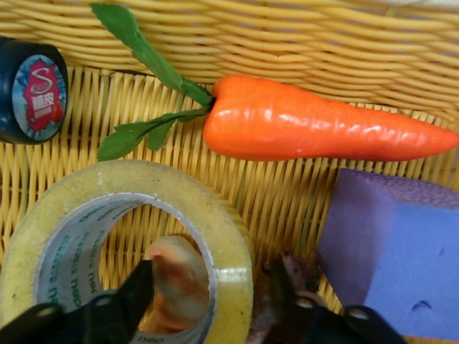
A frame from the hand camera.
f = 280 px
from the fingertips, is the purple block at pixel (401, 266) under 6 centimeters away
no
